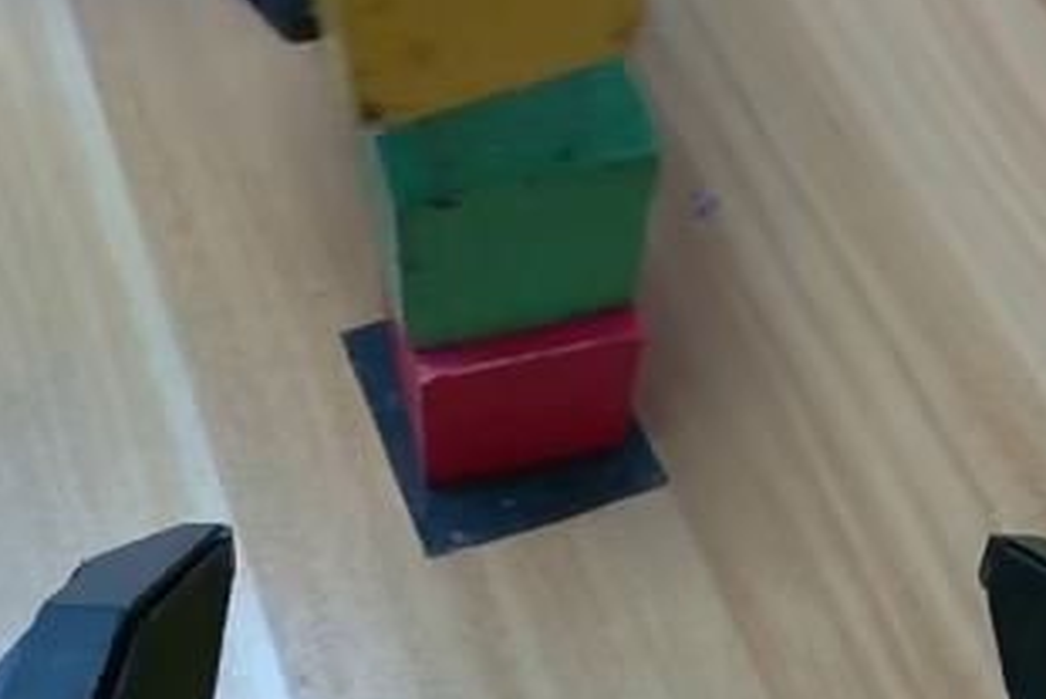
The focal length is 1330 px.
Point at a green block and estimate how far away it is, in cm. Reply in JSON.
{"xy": [511, 200], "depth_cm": 19.8}
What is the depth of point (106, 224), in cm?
28.5
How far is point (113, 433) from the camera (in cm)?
26.3
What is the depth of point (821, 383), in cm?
27.1
